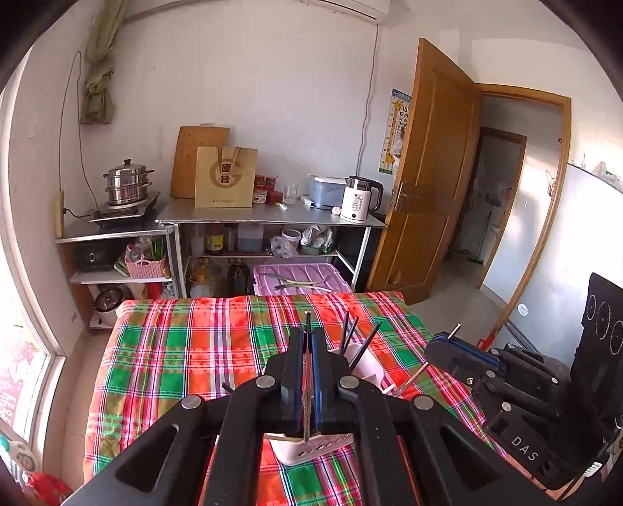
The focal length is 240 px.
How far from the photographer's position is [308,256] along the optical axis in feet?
5.172

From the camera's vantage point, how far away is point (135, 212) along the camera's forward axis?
85.3 centimetres

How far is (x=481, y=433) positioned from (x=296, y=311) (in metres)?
0.509

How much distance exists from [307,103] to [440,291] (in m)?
2.109

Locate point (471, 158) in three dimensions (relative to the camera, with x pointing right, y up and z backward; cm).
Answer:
(123.6, 86.8, -135.8)

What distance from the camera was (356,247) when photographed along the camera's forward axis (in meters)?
1.431

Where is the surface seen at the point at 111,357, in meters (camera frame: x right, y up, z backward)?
(-0.386, -0.166, -0.325)

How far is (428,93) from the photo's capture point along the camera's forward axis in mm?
949

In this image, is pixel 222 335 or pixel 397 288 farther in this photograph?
pixel 397 288

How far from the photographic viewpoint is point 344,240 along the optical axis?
1.609 metres

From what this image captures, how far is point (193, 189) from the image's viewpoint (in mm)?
1218

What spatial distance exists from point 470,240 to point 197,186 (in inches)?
146.42

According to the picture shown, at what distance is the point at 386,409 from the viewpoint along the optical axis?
6.4 centimetres

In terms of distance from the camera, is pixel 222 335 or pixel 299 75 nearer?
pixel 222 335

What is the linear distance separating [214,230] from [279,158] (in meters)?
0.591

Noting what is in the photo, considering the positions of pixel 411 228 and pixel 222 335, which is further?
pixel 411 228

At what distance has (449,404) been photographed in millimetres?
366
